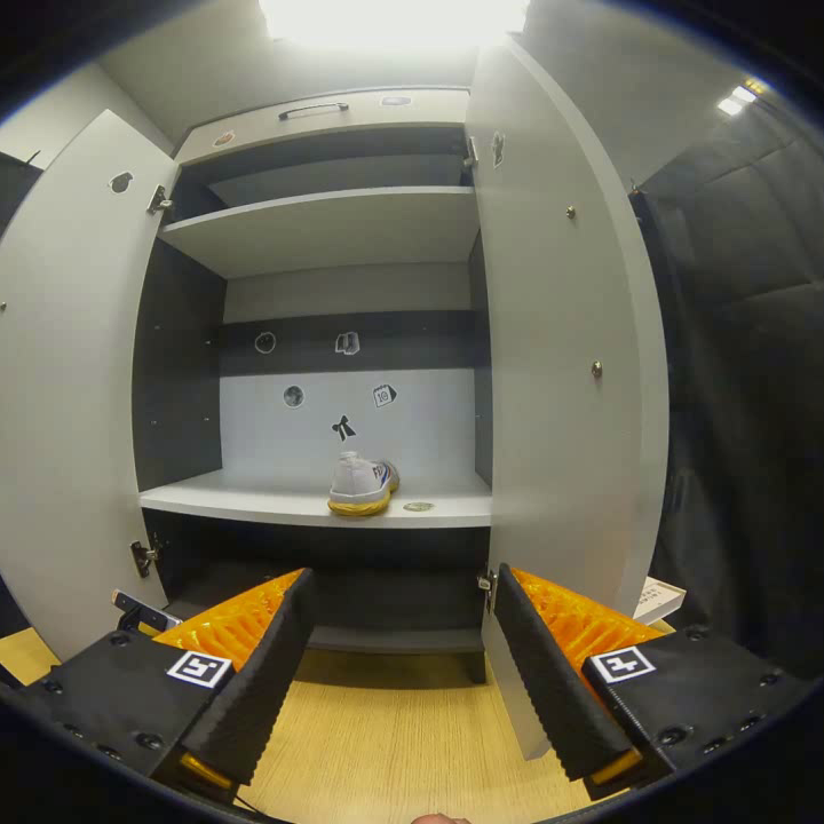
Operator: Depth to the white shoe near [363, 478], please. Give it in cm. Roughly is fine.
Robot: About 38 cm.
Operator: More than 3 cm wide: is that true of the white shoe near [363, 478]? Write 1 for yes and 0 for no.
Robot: 1
